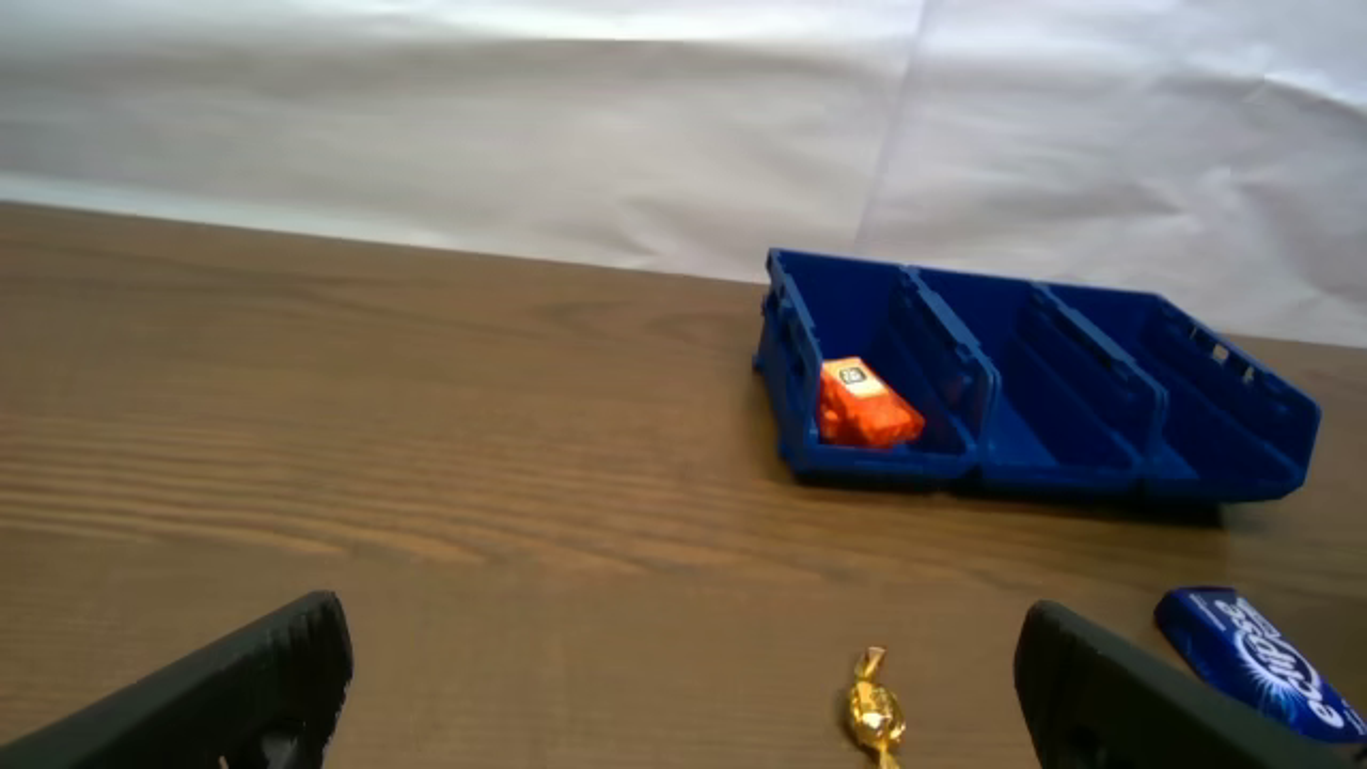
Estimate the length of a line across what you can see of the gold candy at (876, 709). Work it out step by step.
True size: about 2.1 cm
Opposite edges: (847, 718), (898, 704)
Size in the image = sqrt((898 - 847)^2 + (718 - 704)^2) = 53 px
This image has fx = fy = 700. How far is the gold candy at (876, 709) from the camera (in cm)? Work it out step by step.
Distance = focal length * true size / size in the image = 700 * 2.1 / 53 = 27.7 cm
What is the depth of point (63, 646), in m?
0.26
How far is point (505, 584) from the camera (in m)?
0.31
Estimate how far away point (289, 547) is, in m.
0.31
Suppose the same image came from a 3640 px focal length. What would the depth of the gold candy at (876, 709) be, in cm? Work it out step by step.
Distance = focal length * true size / size in the image = 3640 * 2.1 / 53 = 144.2 cm
